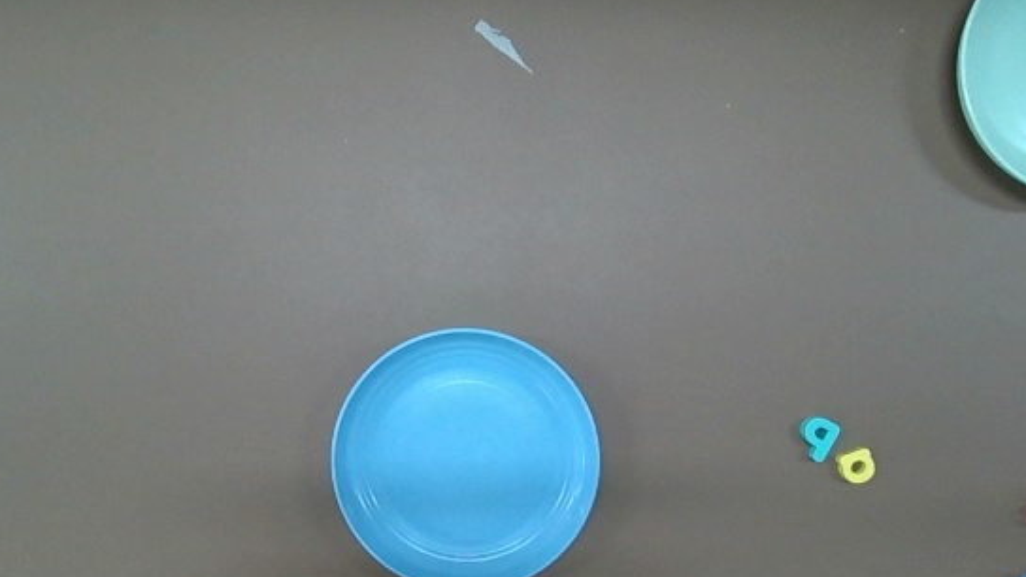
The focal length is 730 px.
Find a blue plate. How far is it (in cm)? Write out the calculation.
Location: (466, 442)
Endpoints: (332, 461), (598, 461)
Size in the image = 598 - 332 = 266 px
True size ≈ 19.6 cm
Distance = focal length · true size / size in the image = 730 · 19.6 / 266 = 53.8 cm
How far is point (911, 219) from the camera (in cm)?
54.3
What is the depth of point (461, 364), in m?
0.550
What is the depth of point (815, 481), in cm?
55.9
